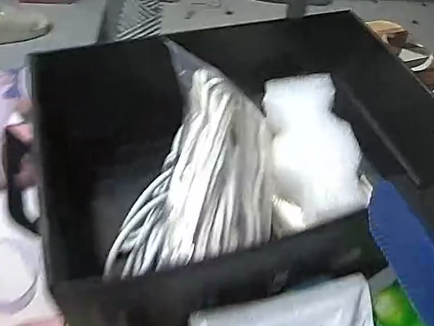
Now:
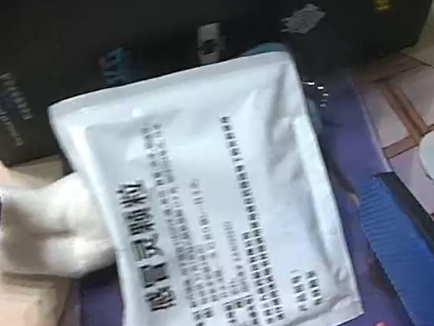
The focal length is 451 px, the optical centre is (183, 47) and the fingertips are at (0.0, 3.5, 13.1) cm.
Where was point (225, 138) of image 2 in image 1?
out of view
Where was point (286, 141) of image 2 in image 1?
out of view
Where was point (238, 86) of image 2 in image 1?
[330, 306]
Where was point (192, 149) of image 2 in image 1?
out of view
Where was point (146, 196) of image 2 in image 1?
out of view
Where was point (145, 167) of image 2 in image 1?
out of view
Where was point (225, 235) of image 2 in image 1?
out of view
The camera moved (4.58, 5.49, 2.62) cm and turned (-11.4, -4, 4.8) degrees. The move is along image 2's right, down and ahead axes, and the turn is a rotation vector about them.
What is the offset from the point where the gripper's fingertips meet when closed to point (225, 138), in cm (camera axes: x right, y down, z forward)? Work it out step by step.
Match in image 1: out of view, so can't triangulate
Depth by eye ≈ 11.9 cm
Right of the camera = (x - centre x) × depth / focal length = (225 - 183) × 11.9 / 451 = 1.1 cm
Down from the camera = (y - centre y) × depth / focal length = (138 - 47) × 11.9 / 451 = 2.4 cm
Offset = (right, down, depth) - fingertips = (1.1, 2.4, 11.9) - (0.0, 3.5, 13.1) = (1.1, -1.1, -1.2) cm
Is that point where the fingertips would close? maybe
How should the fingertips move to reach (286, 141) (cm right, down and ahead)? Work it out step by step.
Match in image 1: out of view, so can't triangulate
Depth by eye ≈ 12.1 cm
Right of the camera ≈ 2.9 cm
Down from the camera ≈ 2.6 cm
Offset = (right, down, depth) - fingertips = (2.9, 2.6, 12.1) - (0.0, 3.5, 13.1) = (2.9, -0.9, -1.0) cm
Is that point where the fingertips would close? maybe
